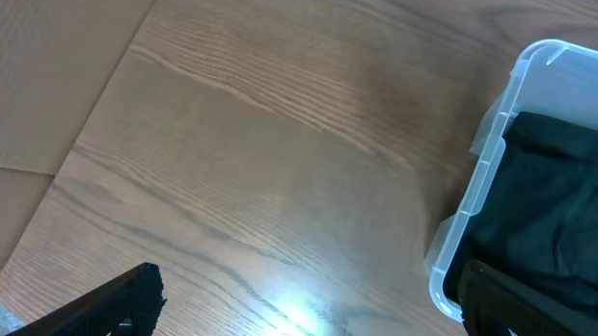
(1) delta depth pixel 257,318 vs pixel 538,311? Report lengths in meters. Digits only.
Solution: 0.362
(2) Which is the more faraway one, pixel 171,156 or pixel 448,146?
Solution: pixel 171,156
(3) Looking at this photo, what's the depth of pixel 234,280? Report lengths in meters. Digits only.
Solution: 0.437
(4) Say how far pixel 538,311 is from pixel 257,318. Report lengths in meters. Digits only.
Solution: 0.415
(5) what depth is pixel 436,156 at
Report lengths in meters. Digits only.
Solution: 0.422
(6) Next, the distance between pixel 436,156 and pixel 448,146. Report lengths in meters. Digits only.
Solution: 0.021
